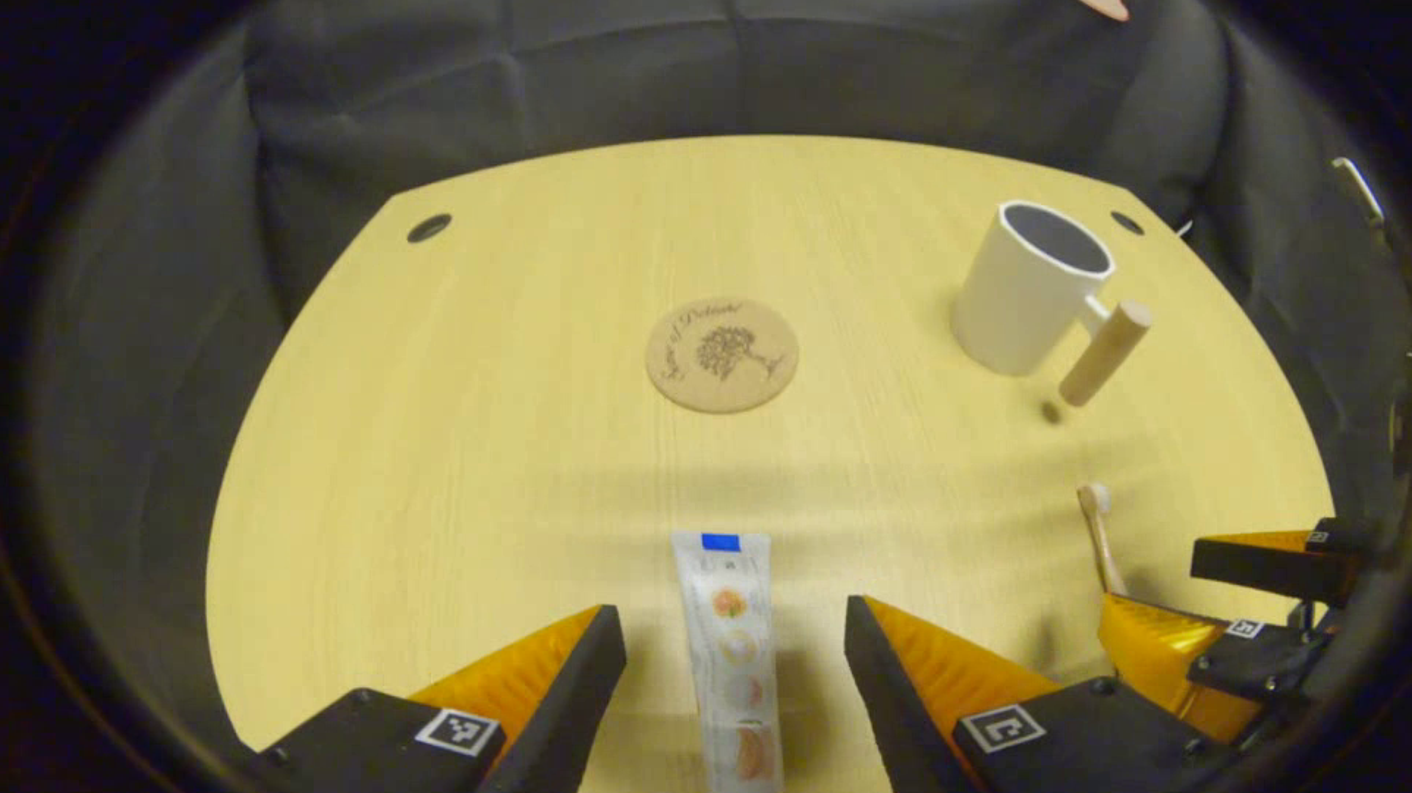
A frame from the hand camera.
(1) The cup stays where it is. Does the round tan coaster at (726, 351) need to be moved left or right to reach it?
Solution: Right
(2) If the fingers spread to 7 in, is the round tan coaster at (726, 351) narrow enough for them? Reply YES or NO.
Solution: YES
